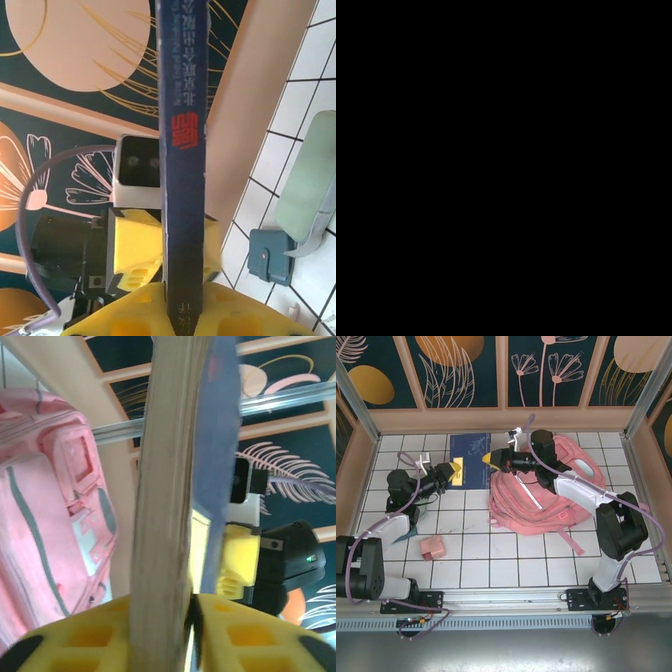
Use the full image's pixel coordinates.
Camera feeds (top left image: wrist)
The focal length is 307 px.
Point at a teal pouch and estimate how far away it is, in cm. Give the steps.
Position in the image: (271, 256)
Edge pixels: (268, 282), (273, 229)
Span in the image = sqrt((273 - 268)**2 + (282 - 229)**2) = 53 px
Physical span ~ 8.2 cm
Depth = focal length * physical span / span in the image = 307 * 8.2 / 53 = 47.5 cm
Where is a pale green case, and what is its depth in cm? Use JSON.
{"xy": [321, 165], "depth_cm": 37.7}
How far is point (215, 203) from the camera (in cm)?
68.3
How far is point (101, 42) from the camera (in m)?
0.566
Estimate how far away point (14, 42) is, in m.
0.541
